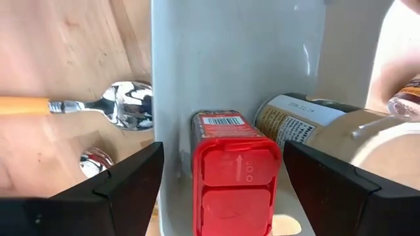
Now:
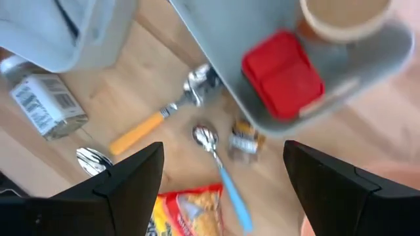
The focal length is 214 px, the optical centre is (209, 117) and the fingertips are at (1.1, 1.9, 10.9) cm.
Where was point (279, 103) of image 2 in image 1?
[210, 227]
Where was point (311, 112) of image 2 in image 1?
out of view
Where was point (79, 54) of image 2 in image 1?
out of view
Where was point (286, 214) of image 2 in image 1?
out of view
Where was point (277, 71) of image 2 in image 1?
[233, 187]
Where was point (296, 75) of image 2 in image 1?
[251, 201]
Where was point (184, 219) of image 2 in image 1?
out of view
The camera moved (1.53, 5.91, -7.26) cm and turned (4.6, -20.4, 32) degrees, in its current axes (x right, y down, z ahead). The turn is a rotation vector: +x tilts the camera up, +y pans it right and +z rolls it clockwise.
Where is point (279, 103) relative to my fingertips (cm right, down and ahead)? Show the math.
In image 1: (210, 227)
Lens distortion: small
Corrected for the turn = (210, 227) rotated by (-4.6, 20.4, -32) degrees = (364, 221)
Parallax in y = 221 - 103 = 118 px
Pixels from centre = 221 - 117 = 104 px
Depth = (focal length × move down - pixels from centre × move ahead) / parallax = (214 × 5.91 - 104 × (-7.26)) / 118 = (1264.74 - (-755.04)) / 118 = 2019.78 / 118 = 17.1 cm
Right of the camera = (x - centre x) × depth / focal length = (279 - 209) × 17.1 / 214 = 5.6 cm
Down from the camera = (y - centre y) × depth / focal length = (103 - 117) × 17.1 / 214 = -1.1 cm
Offset = (right, down, depth) - fingertips = (5.6, -1.1, 17.1) - (1.1, 1.9, 10.9) = (4.5, -3.0, 6.2) cm
Between the fingers? no
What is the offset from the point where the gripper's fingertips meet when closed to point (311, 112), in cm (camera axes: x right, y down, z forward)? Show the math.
In image 1: out of view, so can't triangulate
Depth ≈ 17.9 cm
Right of the camera = (x - centre x) × depth / focal length = (311 - 209) × 17.9 / 214 = 8.5 cm
Down from the camera = (y - centre y) × depth / focal length = (112 - 117) × 17.9 / 214 = -0.4 cm
Offset = (right, down, depth) - fingertips = (8.5, -0.4, 17.9) - (1.1, 1.9, 10.9) = (7.4, -2.3, 7.0) cm
Between the fingers? no
